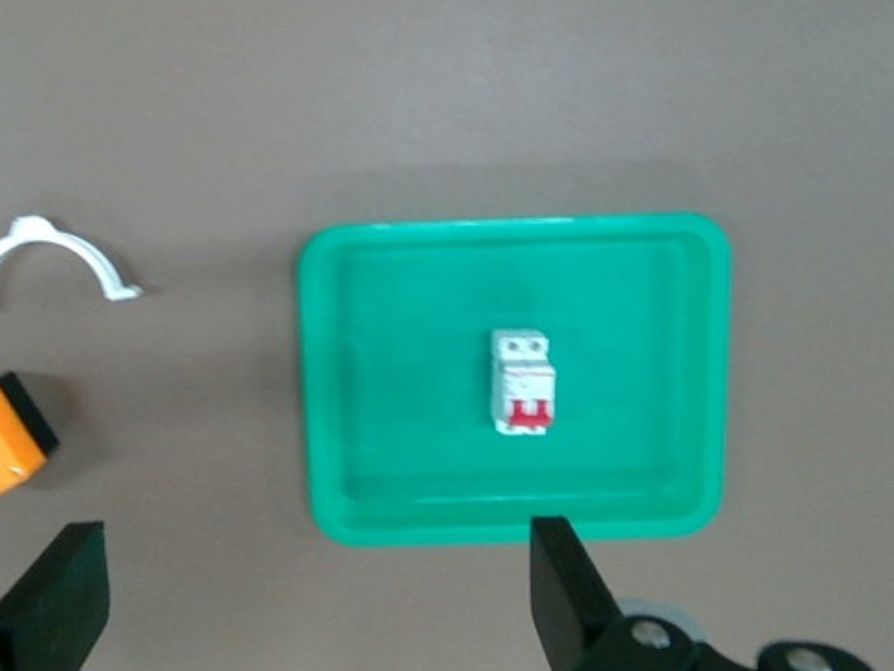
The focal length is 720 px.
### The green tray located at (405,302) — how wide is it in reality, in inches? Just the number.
13.1

